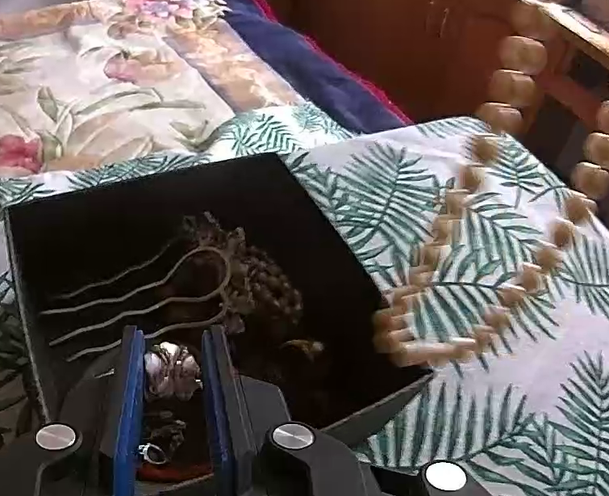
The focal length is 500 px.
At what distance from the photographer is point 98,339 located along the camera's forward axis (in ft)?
0.645

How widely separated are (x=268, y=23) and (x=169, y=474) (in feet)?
3.841

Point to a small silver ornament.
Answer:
(172, 369)

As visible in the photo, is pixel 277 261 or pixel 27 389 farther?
pixel 277 261

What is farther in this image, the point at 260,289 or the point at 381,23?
the point at 381,23

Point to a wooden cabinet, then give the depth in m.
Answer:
[418, 8], 1.367 m

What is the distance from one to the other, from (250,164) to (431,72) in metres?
1.373

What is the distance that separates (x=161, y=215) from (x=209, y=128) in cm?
62.1

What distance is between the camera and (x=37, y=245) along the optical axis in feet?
0.599

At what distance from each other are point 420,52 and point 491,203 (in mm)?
1249

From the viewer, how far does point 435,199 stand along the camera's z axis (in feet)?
1.081

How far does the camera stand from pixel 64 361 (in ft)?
0.608

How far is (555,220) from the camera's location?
1.157 feet

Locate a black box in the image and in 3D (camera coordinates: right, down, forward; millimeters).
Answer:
[216, 266], at (-39, 8, 218)

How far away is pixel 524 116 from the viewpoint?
4.092ft

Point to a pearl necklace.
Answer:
[490, 250]

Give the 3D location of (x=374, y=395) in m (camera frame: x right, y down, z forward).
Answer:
(0.031, 0.060, 0.198)

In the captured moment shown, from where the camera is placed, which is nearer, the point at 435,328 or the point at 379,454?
the point at 379,454

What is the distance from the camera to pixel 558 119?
4.066 ft

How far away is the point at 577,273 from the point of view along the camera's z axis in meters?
0.321

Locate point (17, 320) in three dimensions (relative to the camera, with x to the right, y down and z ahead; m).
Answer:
(-0.129, 0.035, 0.198)
